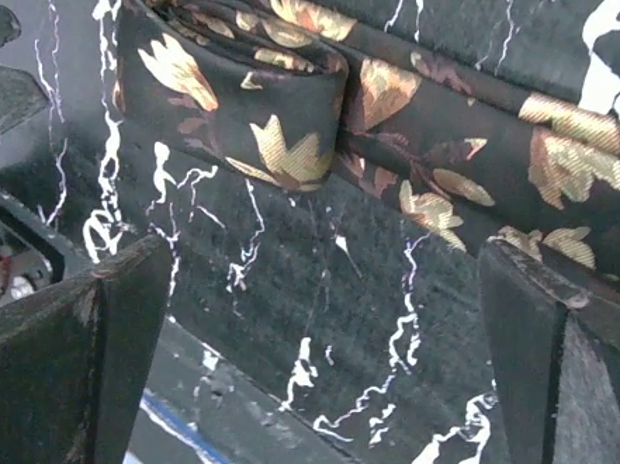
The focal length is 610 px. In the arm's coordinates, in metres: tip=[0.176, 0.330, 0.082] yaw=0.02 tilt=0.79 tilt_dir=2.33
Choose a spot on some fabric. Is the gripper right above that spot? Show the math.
Fabric: pixel (274, 89)
Going straight down, the gripper lands at: (422, 191)
Gap right in the picture ≈ -0.031 m
Gap up in the picture ≈ 0.034 m
Picture right, in the arm's axes = (cos(yaw), sin(yaw)) = (cos(0.02), sin(0.02)) = (1.000, 0.020)
Picture up, in the arm's axes = (-sin(yaw), cos(yaw)) = (-0.020, 1.000)
Move = gap right × picture right + gap up × picture up = -0.031 × (1.000, 0.020) + 0.034 × (-0.020, 1.000) = (-0.032, 0.033) m
New position = tip + move = (0.176, 0.330) + (-0.032, 0.033) = (0.144, 0.363) m
Length of the move = √((-0.032)² + 0.033²) = 0.046 m
Lined up (within 0.02 m)? 0.046 ≥ 0.02, so no
